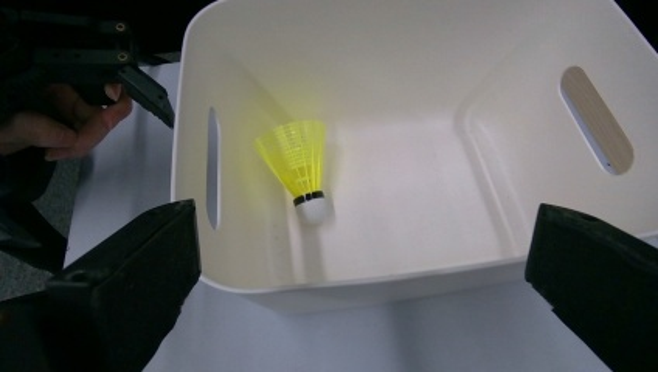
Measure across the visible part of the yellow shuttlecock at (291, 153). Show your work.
Real size ≈ 6.7 cm
Edges: (290, 123), (293, 205)
Apparent size = √((293 - 290)² + (205 - 123)²) = 82 px
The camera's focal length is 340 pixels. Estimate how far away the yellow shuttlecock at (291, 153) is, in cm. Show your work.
Distance from the camera = focal length · real size / apparent size = 340 · 6.7 / 82 = 27.8 cm
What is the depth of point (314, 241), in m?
0.286
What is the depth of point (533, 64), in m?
0.261
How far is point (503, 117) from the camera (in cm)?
30.5
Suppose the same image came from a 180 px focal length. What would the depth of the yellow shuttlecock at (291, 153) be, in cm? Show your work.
Distance from the camera = focal length · real size / apparent size = 180 · 6.7 / 82 = 14.7 cm
